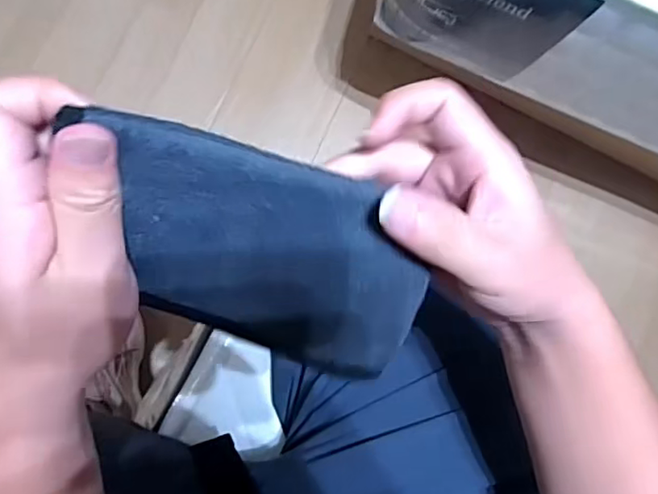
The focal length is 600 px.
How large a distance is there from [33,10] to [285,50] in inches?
16.96

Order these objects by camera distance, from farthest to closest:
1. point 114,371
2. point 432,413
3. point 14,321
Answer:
point 114,371 → point 432,413 → point 14,321

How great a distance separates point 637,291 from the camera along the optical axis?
1.095 meters

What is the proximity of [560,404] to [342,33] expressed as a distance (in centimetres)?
89.3

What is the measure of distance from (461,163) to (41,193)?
0.539 feet

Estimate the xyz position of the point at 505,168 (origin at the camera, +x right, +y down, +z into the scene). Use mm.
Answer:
(74, -33, 252)

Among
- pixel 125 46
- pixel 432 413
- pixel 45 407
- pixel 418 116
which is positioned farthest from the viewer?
pixel 125 46

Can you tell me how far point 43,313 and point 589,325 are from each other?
23.2 cm

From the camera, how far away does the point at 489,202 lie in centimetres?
25.0

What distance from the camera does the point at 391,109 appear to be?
0.247 meters

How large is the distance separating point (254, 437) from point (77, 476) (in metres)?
0.272

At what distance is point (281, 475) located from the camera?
1.358 ft

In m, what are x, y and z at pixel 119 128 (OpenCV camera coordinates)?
(-0.071, -0.040, 0.202)

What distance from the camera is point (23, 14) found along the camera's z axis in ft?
3.317

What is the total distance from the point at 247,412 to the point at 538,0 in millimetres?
488

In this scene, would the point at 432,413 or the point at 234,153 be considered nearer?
the point at 234,153

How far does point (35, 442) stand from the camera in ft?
0.752

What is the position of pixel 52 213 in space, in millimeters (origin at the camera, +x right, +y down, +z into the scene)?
(-95, -11, 204)

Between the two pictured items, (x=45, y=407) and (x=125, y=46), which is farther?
(x=125, y=46)

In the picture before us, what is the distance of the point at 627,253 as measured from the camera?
3.606ft

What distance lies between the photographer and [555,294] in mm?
265

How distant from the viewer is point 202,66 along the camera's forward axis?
1.024 metres

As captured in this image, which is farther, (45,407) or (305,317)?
(305,317)
